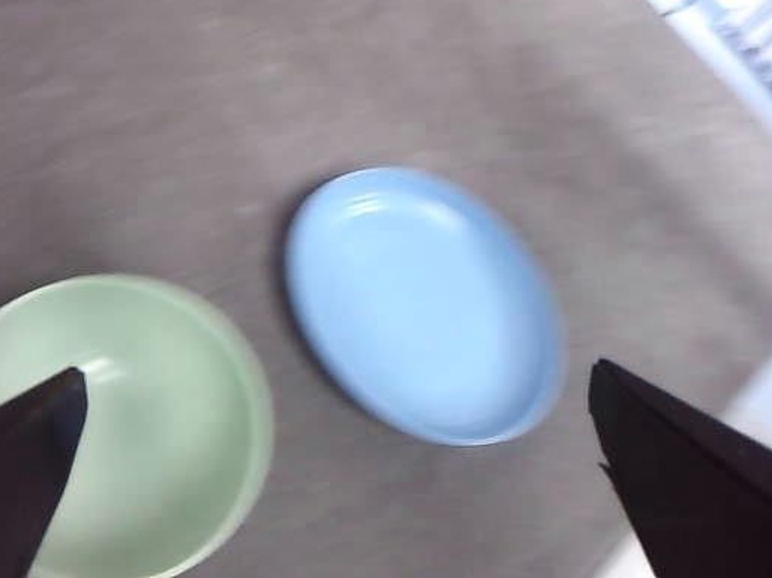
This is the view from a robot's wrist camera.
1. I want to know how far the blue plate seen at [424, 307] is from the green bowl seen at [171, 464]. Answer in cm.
20.2
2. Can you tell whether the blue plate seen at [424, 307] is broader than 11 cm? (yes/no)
Yes.
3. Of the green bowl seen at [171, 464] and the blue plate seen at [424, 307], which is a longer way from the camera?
blue plate
